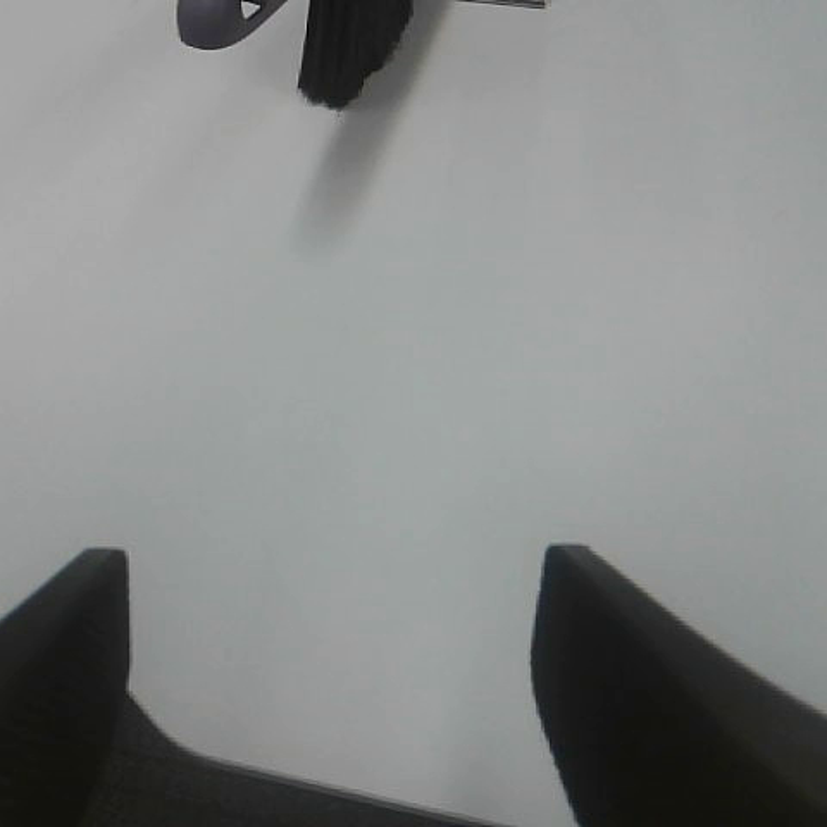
- Straight-line distance, gripper fingertips to the brush seen at (341,40)? Answer in a sentence.
- The Euclidean distance from the gripper fingertips to the brush seen at (341,40) is 43.5 cm.
